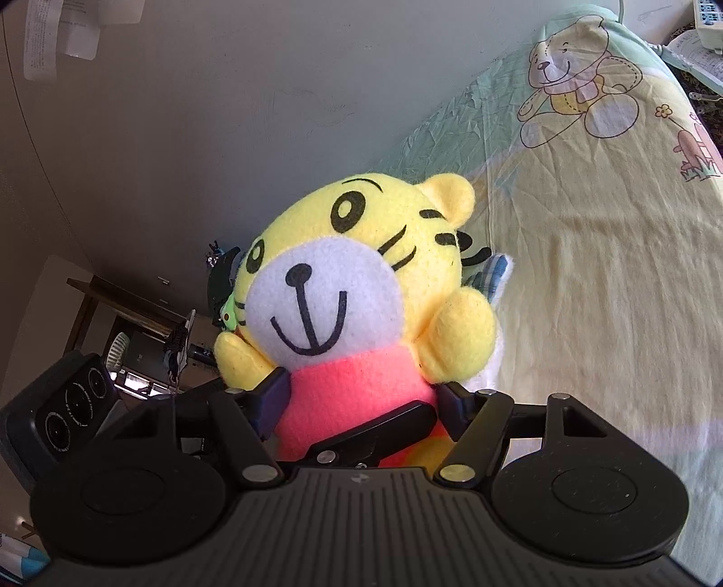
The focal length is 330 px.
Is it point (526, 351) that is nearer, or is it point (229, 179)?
point (526, 351)

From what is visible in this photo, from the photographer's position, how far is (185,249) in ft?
4.54

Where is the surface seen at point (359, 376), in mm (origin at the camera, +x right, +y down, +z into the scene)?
(-1, 33, 131)

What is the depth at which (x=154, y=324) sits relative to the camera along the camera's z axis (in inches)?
77.69

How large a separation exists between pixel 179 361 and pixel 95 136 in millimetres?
1074

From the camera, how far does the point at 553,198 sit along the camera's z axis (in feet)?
0.86

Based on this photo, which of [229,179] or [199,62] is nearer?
[199,62]

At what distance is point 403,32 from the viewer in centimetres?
43.5

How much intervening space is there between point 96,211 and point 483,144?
1.68 metres

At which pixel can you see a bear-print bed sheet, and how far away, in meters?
(588, 271), 0.208 meters

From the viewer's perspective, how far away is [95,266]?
201.7 centimetres

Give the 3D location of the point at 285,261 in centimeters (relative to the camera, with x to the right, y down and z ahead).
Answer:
(-3.0, -1.3, 12.9)

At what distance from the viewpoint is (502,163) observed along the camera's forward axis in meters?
0.34

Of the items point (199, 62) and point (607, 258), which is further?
point (199, 62)

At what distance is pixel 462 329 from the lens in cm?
11.0

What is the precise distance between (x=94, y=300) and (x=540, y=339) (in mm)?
3294

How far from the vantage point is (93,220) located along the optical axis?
1.31m

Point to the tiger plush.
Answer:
(362, 271)

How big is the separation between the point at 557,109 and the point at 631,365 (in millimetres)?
284
